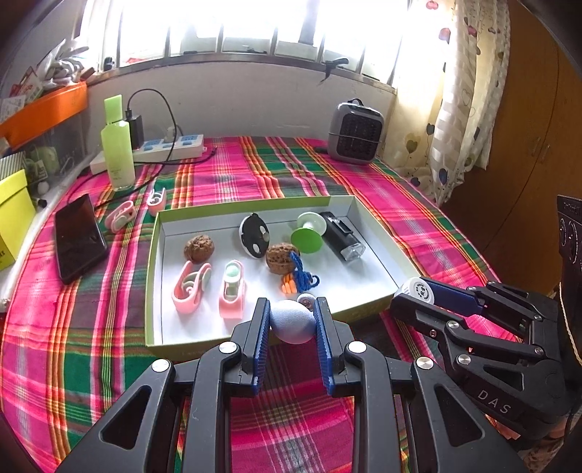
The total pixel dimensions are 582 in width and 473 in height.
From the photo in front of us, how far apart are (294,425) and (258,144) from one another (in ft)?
1.638

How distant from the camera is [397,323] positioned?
0.193 metres

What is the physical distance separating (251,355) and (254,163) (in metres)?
0.370

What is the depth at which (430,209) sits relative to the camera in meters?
0.381

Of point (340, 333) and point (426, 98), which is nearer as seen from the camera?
point (340, 333)

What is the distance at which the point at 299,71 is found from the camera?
46.9cm

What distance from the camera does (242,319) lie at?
6.90 inches

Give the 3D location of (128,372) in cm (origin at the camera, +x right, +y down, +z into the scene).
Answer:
(-12.7, 9.8, 12.0)

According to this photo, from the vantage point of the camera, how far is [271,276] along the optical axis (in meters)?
0.210

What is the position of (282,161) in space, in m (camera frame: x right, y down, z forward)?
(-0.016, -0.164, 0.408)

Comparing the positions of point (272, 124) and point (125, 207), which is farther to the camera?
point (272, 124)

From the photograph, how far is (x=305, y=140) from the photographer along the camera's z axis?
527 mm

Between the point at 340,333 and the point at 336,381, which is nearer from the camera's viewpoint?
the point at 336,381

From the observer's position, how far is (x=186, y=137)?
15.37 inches

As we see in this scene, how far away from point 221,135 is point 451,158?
660mm

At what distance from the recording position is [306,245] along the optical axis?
231mm

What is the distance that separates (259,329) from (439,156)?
2.186 feet
